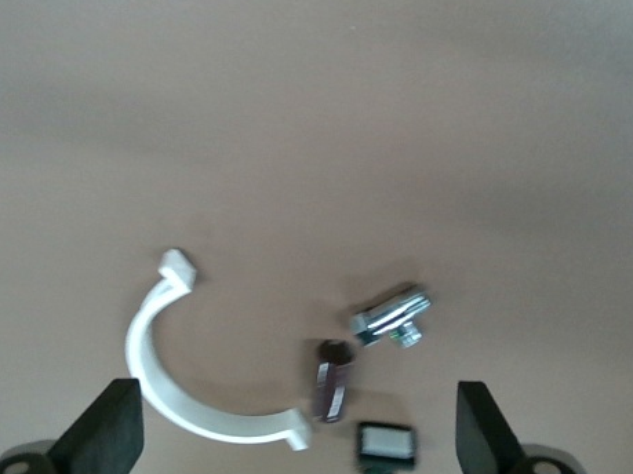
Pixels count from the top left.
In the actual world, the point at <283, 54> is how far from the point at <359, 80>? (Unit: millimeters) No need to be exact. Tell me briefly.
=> ~50 mm
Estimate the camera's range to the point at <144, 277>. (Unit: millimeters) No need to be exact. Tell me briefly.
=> Estimated at 414 mm.
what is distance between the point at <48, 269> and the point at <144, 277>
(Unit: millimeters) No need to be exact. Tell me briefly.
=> Roughly 74 mm in a straight line.
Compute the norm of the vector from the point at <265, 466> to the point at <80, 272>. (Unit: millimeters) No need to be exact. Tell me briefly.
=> I get 242 mm.
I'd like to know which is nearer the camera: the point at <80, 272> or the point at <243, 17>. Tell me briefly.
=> the point at <243, 17>
